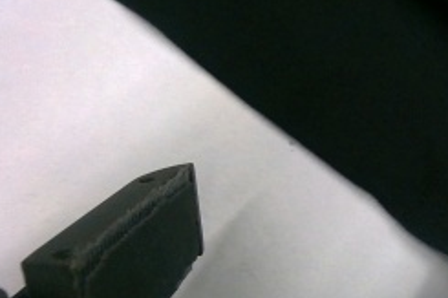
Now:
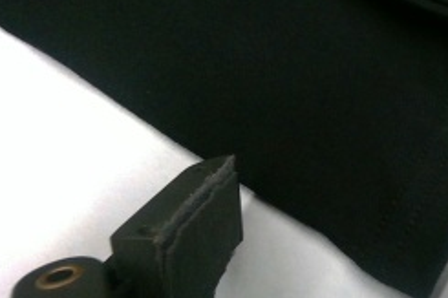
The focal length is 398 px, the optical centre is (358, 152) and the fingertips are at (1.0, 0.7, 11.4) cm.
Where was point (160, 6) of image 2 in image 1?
out of view
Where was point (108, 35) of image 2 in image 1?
[191, 3]
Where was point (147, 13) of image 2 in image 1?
out of view
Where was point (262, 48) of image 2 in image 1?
[326, 31]
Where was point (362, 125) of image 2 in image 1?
[412, 107]
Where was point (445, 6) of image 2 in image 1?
out of view
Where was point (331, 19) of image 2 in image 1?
[388, 13]
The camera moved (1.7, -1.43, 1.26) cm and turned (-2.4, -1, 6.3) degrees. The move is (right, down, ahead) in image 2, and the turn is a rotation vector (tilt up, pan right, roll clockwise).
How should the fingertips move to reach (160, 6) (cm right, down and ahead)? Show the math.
In image 1: out of view, so can't triangulate
Depth ≈ 12.9 cm
Right of the camera = (x - centre x) · depth / focal length = (160 - 358) · 12.9 / 398 = -6.4 cm
Down from the camera = (y - centre y) · depth / focal length = (6 - 152) · 12.9 / 398 = -4.7 cm
Offset = (right, down, depth) - fingertips = (-6.4, -4.7, 12.9) - (1.0, 0.7, 11.4) = (-7.4, -5.4, 1.5) cm
Would the fingertips close on that exact spot? no
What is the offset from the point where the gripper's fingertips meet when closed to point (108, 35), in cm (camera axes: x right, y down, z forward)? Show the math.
In image 1: (191, 3)
Lens distortion: small
With the camera's turn undone = (191, 3) rotated by (2.4, 1, -6.3) degrees = (180, 4)
Disparity in x = 180 - 108 = 72 px
Pixels from centre = 180 - 358 = -178 px
Depth = (focal length · move right - pixels from centre · move ahead) / disparity = (398 · 1.7 - (-178) · 1.26) / 72 = (676.6 - (-224.28)) / 72 = 900.88 / 72 = 12.5 cm
Right of the camera = (x - centre x) · depth / focal length = (108 - 358) · 12.5 / 398 = -7.9 cm
Down from the camera = (y - centre y) · depth / focal length = (35 - 152) · 12.5 / 398 = -3.7 cm
Offset = (right, down, depth) - fingertips = (-7.9, -3.7, 12.5) - (1.0, 0.7, 11.4) = (-8.9, -4.4, 1.1) cm
Would the fingertips close on that exact spot? no
